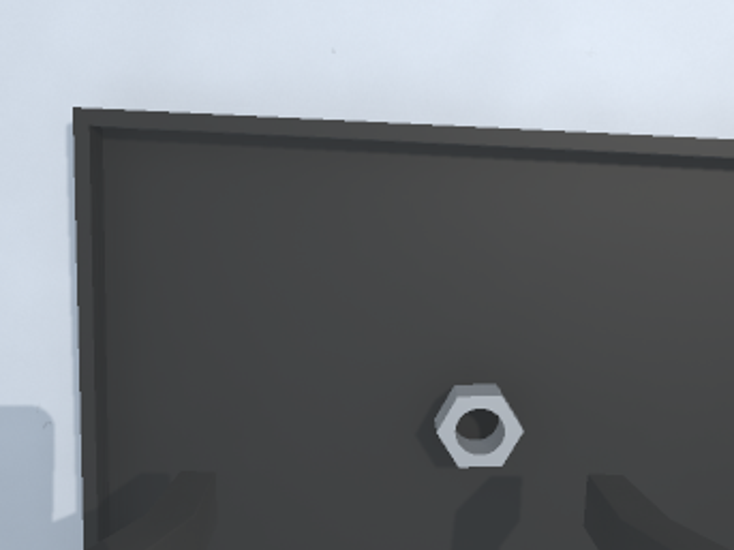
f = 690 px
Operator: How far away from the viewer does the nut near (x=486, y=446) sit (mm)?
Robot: That's 183 mm.
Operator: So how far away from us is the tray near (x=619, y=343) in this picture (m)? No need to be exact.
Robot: Somewhere near 0.18 m.
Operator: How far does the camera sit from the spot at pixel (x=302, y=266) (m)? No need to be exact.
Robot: 0.18 m, roughly.
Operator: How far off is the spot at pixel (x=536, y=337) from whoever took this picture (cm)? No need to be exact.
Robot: It's 18 cm away.
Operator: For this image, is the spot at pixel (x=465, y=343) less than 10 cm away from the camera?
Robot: no
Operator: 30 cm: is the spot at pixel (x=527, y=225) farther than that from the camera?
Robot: no
